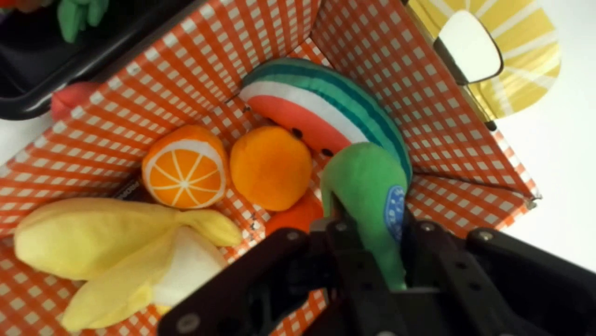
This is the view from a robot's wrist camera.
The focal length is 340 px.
The orange ball at pixel (270, 168) lies at a distance from the toy at pixel (365, 175) of about 77 millimetres.
Of the toy and the banana plush, the shallower in depth is the toy.
distance from the banana plush at pixel (102, 238) to the orange slice at pixel (184, 175) is roughly 55 millimetres
Along the camera's viewing axis, the red fruit is 224 millimetres out.
